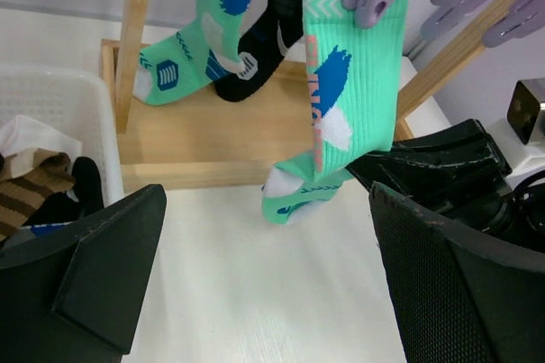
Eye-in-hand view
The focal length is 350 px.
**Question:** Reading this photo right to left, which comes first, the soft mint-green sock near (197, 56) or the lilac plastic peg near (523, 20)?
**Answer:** The lilac plastic peg.

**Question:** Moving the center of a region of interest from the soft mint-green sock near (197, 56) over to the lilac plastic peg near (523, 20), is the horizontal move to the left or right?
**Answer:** Right.

